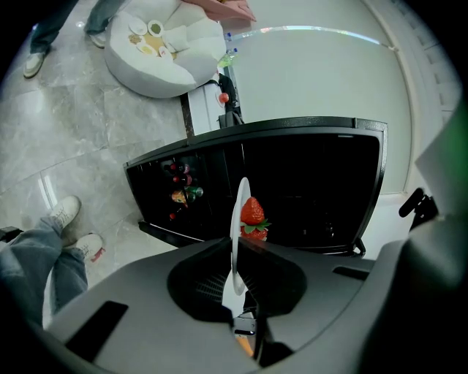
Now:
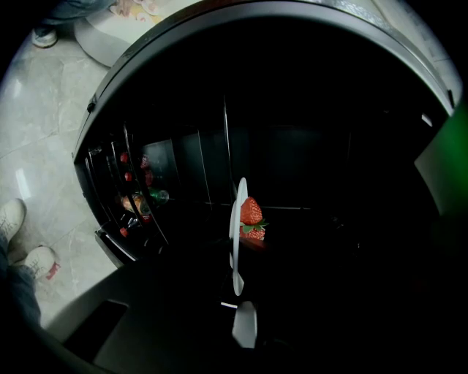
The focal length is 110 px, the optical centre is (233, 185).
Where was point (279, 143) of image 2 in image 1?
[273, 154]
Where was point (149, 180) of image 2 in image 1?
[189, 181]
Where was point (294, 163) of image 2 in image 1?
[284, 165]
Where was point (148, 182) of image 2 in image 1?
[188, 182]
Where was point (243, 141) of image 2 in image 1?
[251, 154]
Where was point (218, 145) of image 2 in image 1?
[235, 157]
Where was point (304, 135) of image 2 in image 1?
[289, 148]
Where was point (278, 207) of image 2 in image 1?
[278, 196]
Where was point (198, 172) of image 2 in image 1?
[223, 174]
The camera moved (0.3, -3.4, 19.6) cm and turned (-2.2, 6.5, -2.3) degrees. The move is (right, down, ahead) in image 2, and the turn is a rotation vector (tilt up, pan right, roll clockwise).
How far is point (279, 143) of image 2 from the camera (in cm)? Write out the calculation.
Match in image 1: (273, 154)
Lens distortion: small
With the camera's turn undone = (273, 154) rotated by (2.2, -6.5, 2.3) degrees = (261, 152)
Parallax in x = 261 - 279 = -18 px
Pixels from centre = 261 - 233 = 28 px
Depth = (focal length · move right - pixels from centre · move ahead) / parallax = (110 · 0.3 - 28 · 19.6) / (-18) = (33 - 548.8) / (-18) = -515.8 / (-18) = 28.7 cm
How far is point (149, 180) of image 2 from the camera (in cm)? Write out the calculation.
Match in image 1: (189, 181)
Lens distortion: too large to triangulate
Depth by eye ≈ 34.3 cm
